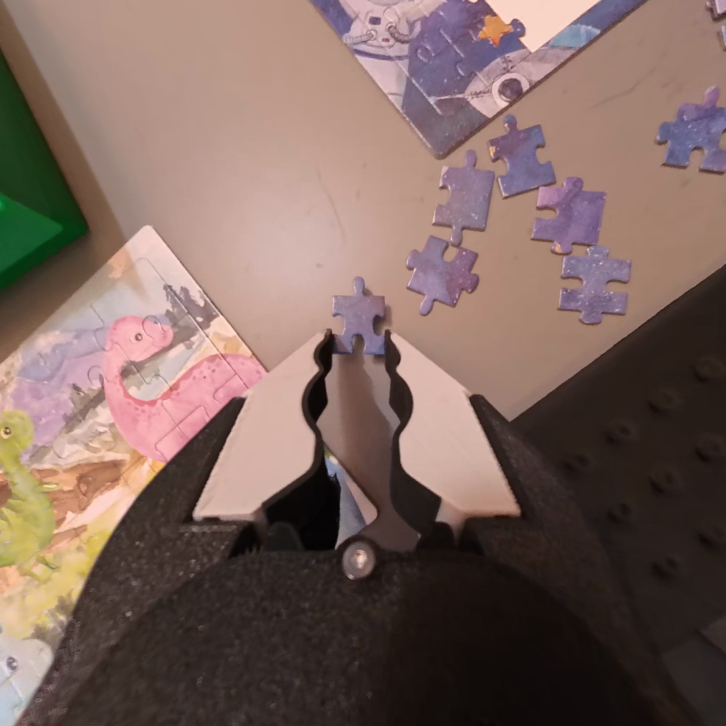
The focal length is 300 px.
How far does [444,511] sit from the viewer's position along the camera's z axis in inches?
2.56

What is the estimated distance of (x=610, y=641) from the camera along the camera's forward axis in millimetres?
46

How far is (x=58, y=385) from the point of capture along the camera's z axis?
0.186 metres

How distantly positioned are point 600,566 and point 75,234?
0.903 ft

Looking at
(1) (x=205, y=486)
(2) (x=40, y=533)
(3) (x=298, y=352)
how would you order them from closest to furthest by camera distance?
(1) (x=205, y=486), (3) (x=298, y=352), (2) (x=40, y=533)

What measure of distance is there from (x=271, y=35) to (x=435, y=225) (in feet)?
0.489

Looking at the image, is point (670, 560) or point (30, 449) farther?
point (30, 449)

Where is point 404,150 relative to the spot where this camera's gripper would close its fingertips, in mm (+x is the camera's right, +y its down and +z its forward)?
(22, -102, 14)

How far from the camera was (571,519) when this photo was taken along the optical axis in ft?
0.202

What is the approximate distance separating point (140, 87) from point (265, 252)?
0.134 meters

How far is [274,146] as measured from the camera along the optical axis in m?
0.175

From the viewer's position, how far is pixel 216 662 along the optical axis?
0.135ft

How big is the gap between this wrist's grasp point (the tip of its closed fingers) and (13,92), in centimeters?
26.6

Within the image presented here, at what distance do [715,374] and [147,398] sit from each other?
0.277 meters

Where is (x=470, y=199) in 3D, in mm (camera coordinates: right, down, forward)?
(56, -86, 160)

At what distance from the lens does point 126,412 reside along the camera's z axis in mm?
179

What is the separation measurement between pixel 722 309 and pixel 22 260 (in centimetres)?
35.5

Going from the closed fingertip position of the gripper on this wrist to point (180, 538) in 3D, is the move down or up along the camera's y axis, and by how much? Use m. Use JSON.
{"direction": "down", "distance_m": 0.048}

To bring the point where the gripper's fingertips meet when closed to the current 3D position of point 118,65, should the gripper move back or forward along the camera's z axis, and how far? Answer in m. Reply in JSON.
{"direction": "forward", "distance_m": 0.036}

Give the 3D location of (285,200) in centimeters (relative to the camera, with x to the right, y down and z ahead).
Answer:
(-4.4, -9.2, 17.3)

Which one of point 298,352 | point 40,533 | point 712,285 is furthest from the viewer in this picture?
point 40,533

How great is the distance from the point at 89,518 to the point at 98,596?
18.3 cm

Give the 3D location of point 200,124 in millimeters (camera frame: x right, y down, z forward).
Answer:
(-97, -142, 181)

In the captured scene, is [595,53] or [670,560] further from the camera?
[595,53]

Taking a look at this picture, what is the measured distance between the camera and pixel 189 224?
0.592 feet

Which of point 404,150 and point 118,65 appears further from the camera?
point 118,65

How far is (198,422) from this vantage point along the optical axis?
0.174m
